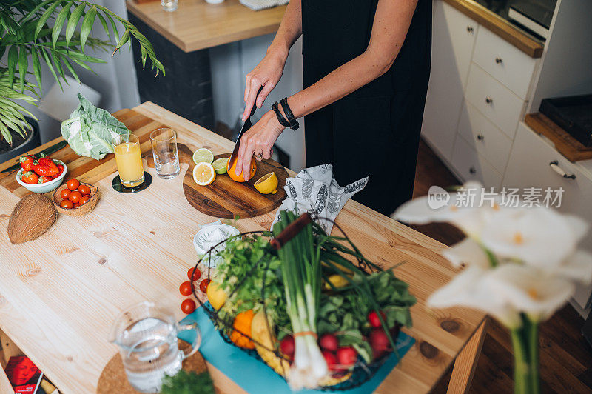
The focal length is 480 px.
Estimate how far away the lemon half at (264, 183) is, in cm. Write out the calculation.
Edge pixels: (253, 183), (278, 183)
Physical size ≈ 7.0 cm
Size in pixels = 278 - 253 = 25 px
Depth = focal length × physical size / size in pixels = 480 × 7.0 / 25 = 134.4 cm
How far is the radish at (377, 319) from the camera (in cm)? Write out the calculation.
Edge pixels: (367, 319), (385, 319)
Physical size ≈ 3.2 cm
Size in pixels = 385 - 367 = 18 px
Depth = focal length × physical size / size in pixels = 480 × 3.2 / 18 = 85.3 cm
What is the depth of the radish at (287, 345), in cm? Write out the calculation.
Edge pixels: (288, 334), (288, 359)
Physical size ≈ 4.2 cm
Size in pixels = 359 - 334 = 25 px
Depth = focal length × physical size / size in pixels = 480 × 4.2 / 25 = 80.6 cm
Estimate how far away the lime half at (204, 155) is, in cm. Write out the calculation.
Edge pixels: (192, 156), (213, 156)
Physical size ≈ 6.6 cm
Size in pixels = 213 - 192 = 21 px
Depth = focal length × physical size / size in pixels = 480 × 6.6 / 21 = 150.9 cm
